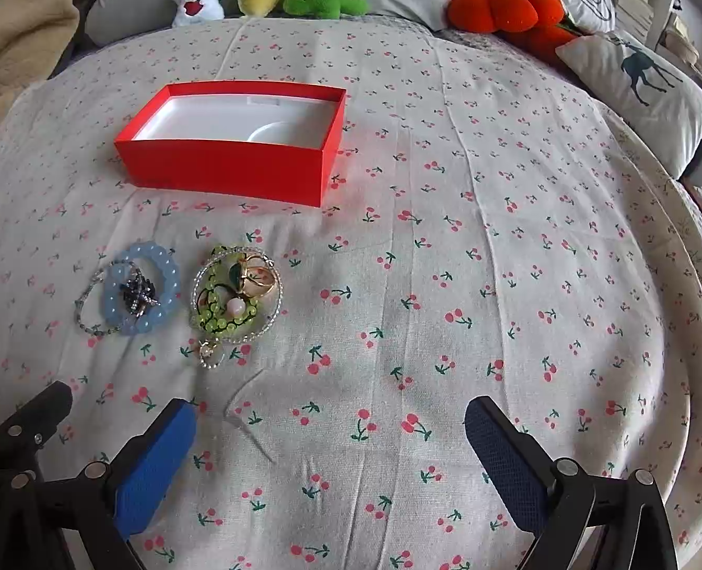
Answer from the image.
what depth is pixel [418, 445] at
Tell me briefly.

Depth: 5.9 in.

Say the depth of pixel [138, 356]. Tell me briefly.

Estimated at 6.4 in.

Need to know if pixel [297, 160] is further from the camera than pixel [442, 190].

no

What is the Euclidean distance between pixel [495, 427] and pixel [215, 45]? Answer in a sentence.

It's about 20.9 in.

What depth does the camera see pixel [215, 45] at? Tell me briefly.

Roughly 13.5 in.

